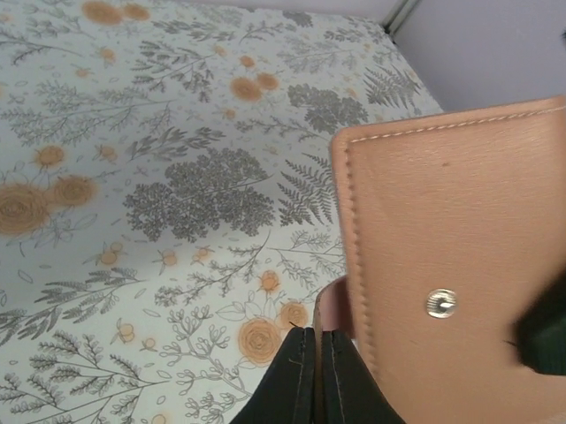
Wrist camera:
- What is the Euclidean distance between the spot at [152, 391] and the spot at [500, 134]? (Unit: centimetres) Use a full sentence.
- The distance of the spot at [152, 391] from the spot at [500, 134] is about 28.4cm.
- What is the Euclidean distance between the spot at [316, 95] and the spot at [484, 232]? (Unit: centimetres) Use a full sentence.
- The distance of the spot at [316, 95] from the spot at [484, 232] is about 46.9cm.
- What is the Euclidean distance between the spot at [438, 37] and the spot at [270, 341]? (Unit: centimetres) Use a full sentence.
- The distance of the spot at [438, 37] from the spot at [270, 341] is about 66.2cm.
